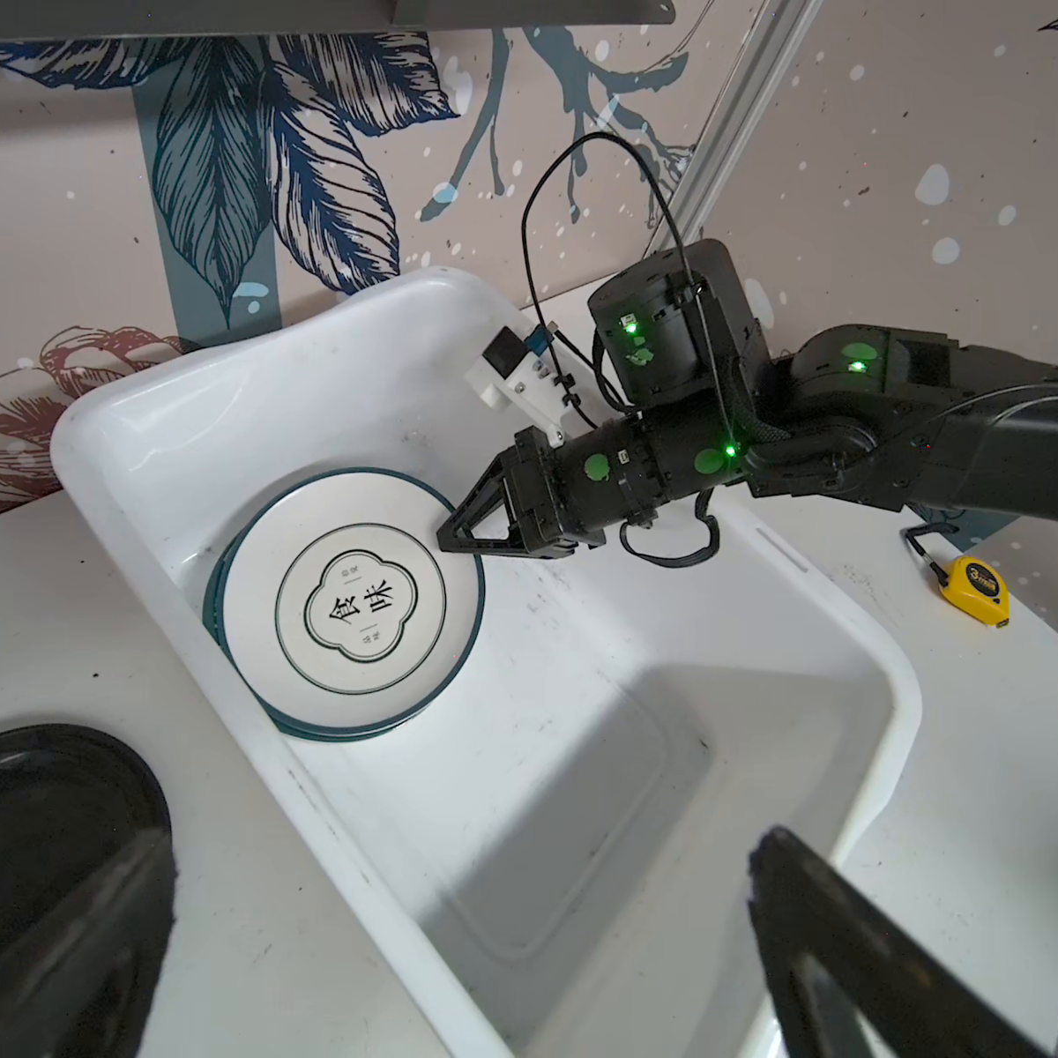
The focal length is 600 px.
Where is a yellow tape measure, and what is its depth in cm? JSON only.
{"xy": [972, 585], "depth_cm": 58.6}
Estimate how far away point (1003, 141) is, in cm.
54.0
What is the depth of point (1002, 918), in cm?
43.1
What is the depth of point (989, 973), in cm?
40.7
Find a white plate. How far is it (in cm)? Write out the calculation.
Location: (350, 622)
Edges: (283, 494), (420, 707)
Span in the image = √((420 - 283)² + (707 - 494)²) = 253 px
Real span ≈ 18.1 cm
Distance = focal length · real span / span in the image = 600 · 18.1 / 253 = 42.9 cm
